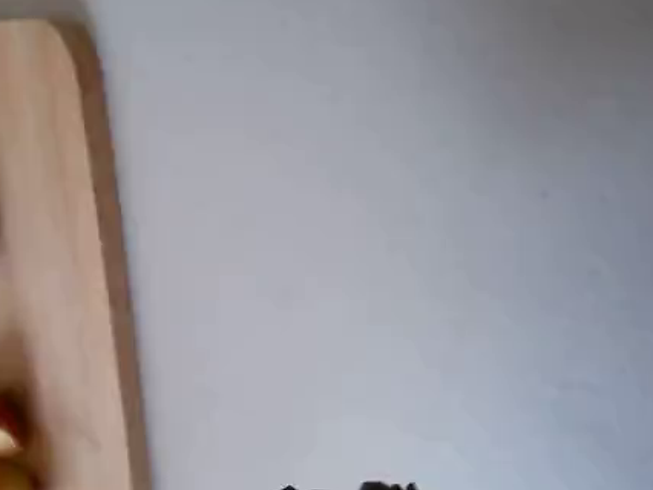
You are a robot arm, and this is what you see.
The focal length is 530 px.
Camera distance of the surface at (46, 429)?
Answer: Around 0.206 meters
Measure how far the surface at (405, 440) and the surface at (246, 32) are from each other.
Answer: Around 0.109 meters
i need the depth for the surface at (319, 58)
Answer: Around 0.122 meters
